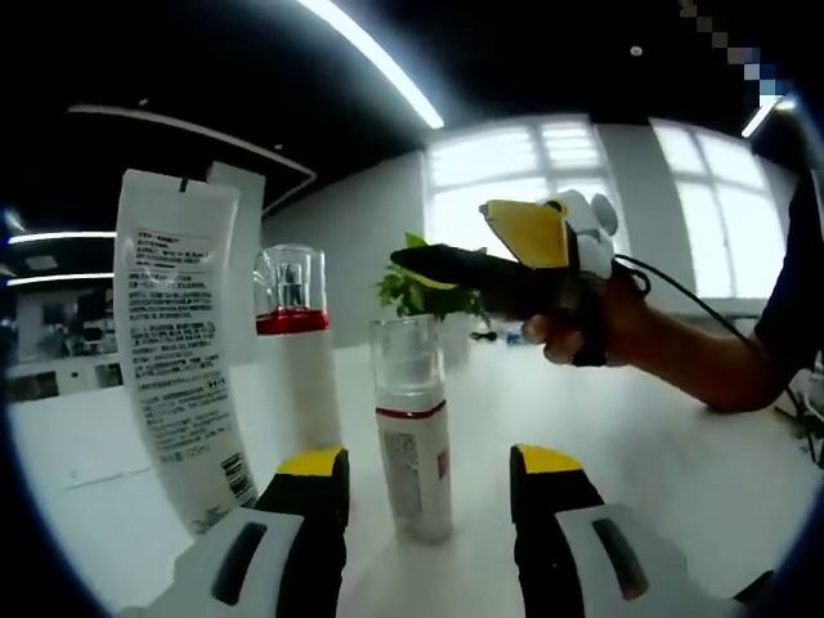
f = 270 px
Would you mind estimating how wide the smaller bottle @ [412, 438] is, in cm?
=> 3.2 cm
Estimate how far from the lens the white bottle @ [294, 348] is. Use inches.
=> 5.1 in
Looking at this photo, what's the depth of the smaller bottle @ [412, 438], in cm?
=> 11.1 cm
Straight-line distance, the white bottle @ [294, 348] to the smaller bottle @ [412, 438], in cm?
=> 7.5 cm
